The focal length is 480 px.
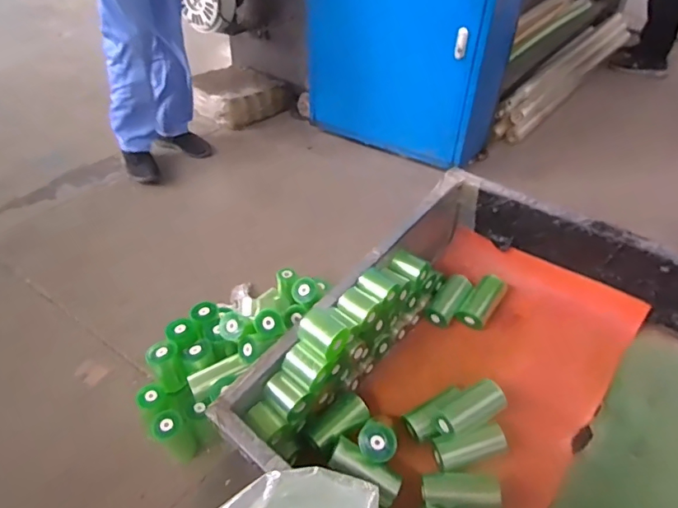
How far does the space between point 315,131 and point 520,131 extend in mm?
793

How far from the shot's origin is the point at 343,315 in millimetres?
884

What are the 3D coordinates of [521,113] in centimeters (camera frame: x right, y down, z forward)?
(69.9, -54.8, 193.9)

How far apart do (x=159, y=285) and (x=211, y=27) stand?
1.198 metres

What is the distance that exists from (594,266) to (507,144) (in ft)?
3.350

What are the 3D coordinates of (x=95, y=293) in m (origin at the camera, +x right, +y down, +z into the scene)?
(-0.640, 0.104, 1.223)

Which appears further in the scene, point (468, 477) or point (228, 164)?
point (228, 164)

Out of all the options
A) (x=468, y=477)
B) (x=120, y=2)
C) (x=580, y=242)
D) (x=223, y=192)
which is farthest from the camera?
(x=223, y=192)

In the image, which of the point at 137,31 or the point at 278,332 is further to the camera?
the point at 137,31

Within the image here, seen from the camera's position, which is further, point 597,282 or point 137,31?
point 137,31

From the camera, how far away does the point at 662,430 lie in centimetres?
92.5

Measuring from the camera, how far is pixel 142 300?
1.247 meters

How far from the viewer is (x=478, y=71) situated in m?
1.480

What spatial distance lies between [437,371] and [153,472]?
0.606 m

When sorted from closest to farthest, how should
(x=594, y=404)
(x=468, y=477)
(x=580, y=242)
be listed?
(x=468, y=477) < (x=594, y=404) < (x=580, y=242)

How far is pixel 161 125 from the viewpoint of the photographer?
68.37 inches

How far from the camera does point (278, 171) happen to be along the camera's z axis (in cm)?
177.9

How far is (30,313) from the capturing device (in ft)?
3.734

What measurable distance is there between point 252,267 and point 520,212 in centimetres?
77.1

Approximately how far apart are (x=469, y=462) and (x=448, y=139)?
106.6 cm

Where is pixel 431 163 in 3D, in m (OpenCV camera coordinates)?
(0.314, -0.315, 1.708)

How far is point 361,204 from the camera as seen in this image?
5.523 feet

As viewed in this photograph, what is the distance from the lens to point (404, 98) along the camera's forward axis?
166.6cm
